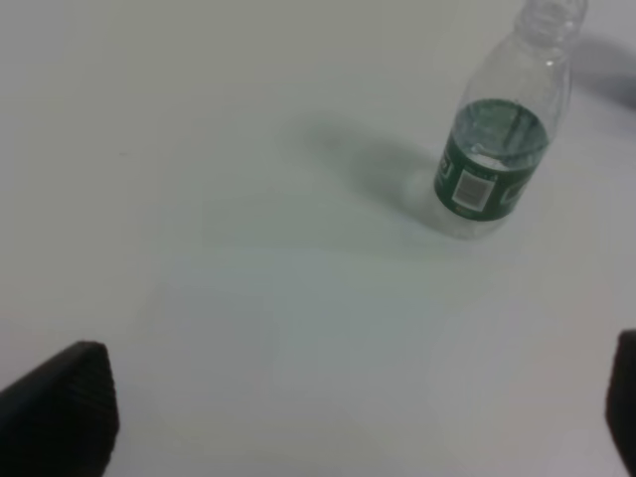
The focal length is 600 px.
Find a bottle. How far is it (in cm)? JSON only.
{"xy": [513, 106], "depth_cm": 34.6}
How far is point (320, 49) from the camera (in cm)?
54.0
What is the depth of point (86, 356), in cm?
11.4
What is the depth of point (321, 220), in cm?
44.0
